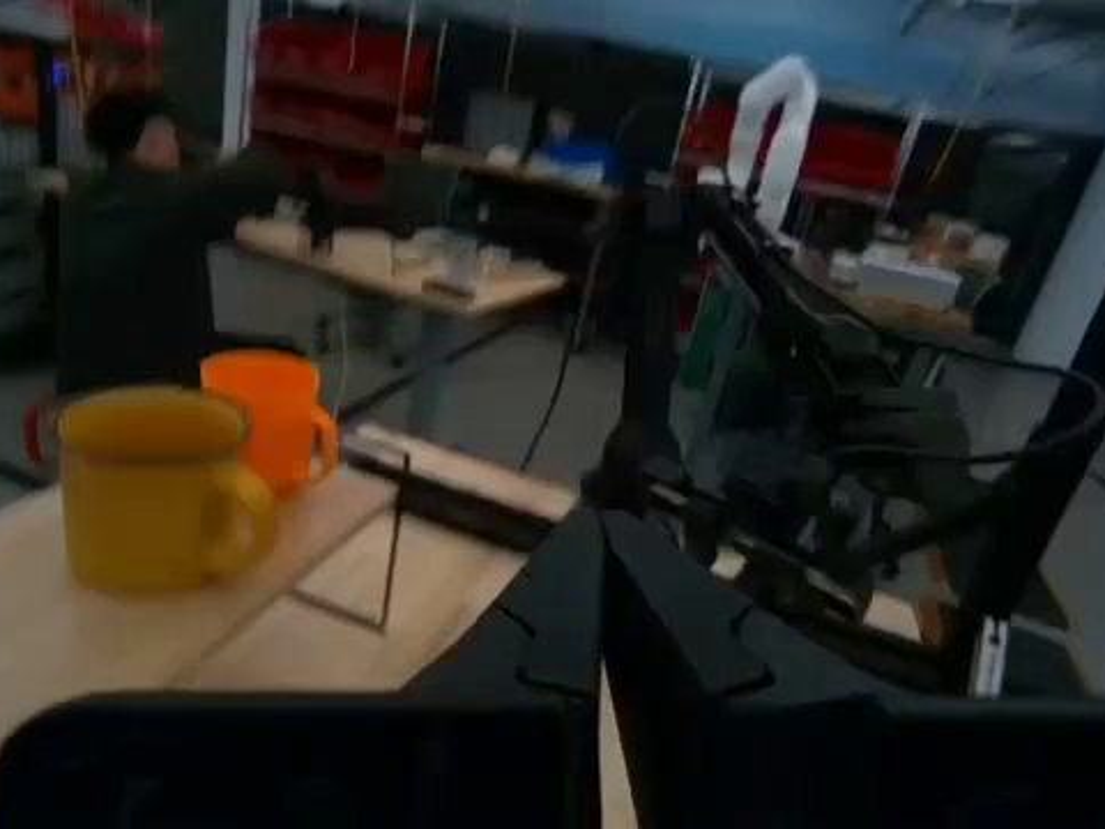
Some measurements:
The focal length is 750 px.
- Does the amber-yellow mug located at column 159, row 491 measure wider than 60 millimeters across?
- yes
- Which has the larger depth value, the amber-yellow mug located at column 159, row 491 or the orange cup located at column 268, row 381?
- the orange cup
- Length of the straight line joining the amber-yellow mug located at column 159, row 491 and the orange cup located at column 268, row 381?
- 161 millimeters
